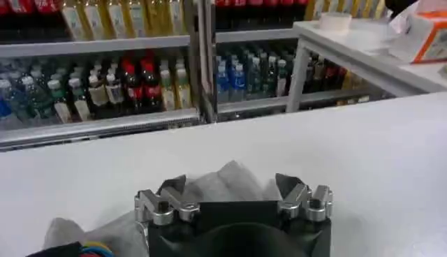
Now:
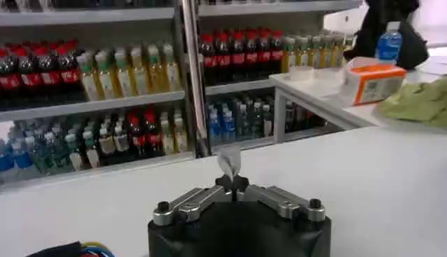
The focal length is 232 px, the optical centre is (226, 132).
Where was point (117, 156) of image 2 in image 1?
[110, 109]
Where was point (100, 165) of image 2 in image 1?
[91, 118]
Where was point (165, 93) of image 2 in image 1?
[167, 36]
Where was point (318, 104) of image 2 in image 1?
[363, 60]
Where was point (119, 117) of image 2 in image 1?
[111, 63]
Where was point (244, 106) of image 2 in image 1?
[257, 59]
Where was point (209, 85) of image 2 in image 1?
[220, 31]
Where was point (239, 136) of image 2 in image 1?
[249, 94]
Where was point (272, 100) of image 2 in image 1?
[288, 54]
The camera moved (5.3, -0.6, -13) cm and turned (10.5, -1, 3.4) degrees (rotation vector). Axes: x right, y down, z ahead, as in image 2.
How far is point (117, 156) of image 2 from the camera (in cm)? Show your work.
Same point in image 1: (110, 109)
Lens distortion: small
Corrected for the turn = (110, 109) rotated by (-10.5, 1, -3.4) degrees = (115, 158)
Shift in x = 115 - 117 = -2 px, too small to triangulate
Depth: about 115.6 cm
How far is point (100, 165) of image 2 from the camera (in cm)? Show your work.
Same point in image 1: (91, 118)
Lens distortion: small
Corrected for the turn = (91, 118) rotated by (-10.5, 1, -3.4) degrees = (96, 169)
Shift in x = 96 - 100 = -4 px, too small to triangulate
Depth: about 113.2 cm
